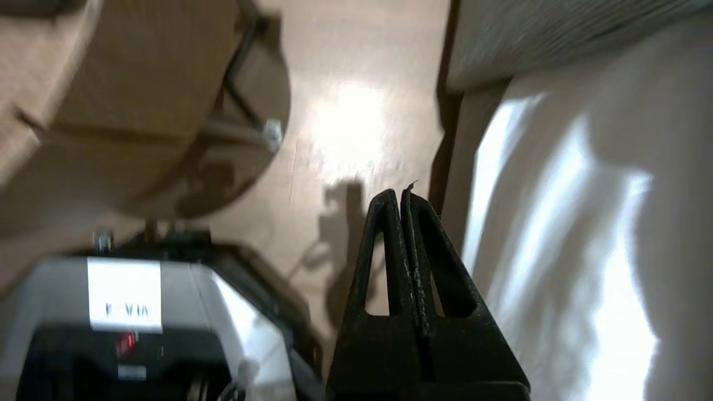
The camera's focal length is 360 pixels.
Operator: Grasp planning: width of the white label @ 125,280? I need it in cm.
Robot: 11.2 cm
